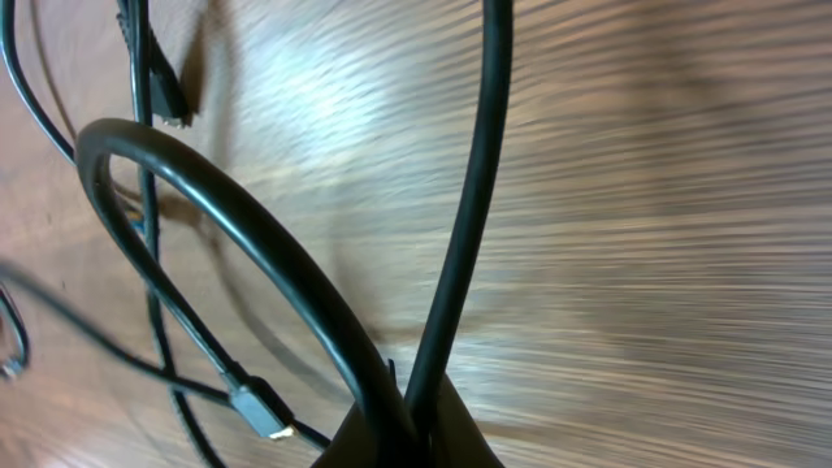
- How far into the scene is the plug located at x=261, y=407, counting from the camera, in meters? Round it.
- Approx. 0.17m
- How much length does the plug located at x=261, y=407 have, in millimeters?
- Approx. 29mm
